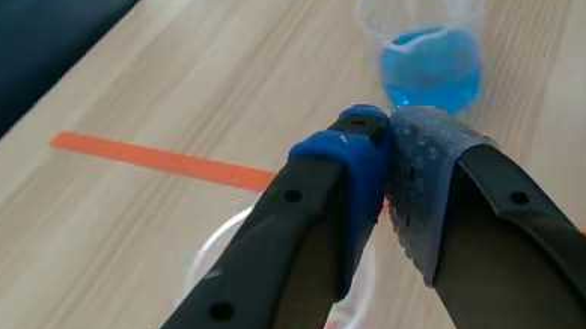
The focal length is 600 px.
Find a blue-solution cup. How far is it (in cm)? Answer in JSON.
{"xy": [422, 12], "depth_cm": 46.2}
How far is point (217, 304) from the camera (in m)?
0.056
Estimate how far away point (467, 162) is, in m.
0.079
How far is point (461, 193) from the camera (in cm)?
7.9
